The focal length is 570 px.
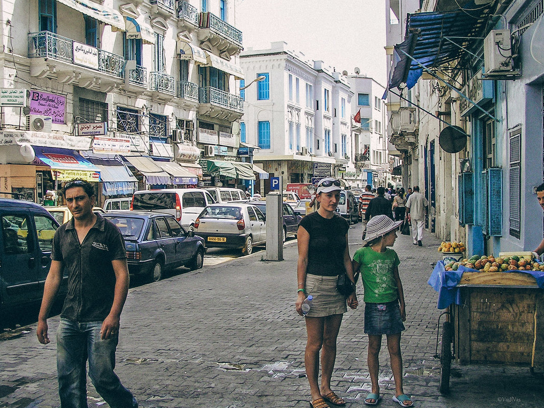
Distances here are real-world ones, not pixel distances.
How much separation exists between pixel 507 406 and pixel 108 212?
9718 millimetres

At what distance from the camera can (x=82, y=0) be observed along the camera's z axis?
2176 centimetres

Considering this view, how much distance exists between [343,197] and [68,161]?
47.9 ft

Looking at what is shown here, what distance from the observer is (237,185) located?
130 ft

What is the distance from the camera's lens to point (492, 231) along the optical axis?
10.0 meters

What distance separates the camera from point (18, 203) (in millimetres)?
8091

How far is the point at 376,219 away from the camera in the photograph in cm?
496

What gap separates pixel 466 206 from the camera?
1218 centimetres

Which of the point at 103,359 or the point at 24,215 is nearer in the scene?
the point at 103,359

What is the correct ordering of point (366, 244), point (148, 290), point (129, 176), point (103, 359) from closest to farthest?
point (103, 359) < point (366, 244) < point (148, 290) < point (129, 176)

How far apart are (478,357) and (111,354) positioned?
119 inches

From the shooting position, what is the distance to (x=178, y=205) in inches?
714

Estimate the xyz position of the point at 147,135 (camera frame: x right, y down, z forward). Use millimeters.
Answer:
(-5990, -3305, 27400)

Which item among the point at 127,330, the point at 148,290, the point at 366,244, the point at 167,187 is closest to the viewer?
the point at 366,244

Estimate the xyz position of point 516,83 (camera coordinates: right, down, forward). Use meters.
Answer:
(3.83, -1.89, 8.89)

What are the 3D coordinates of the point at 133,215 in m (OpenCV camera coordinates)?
(-2.97, 0.25, 12.16)

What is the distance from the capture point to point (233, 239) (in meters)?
16.9

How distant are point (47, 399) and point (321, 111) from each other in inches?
2062

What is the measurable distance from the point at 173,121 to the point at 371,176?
51138 millimetres

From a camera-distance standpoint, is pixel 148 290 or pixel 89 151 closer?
pixel 148 290

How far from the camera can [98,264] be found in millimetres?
4025

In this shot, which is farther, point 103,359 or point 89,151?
point 89,151

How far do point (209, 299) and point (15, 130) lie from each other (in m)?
12.9
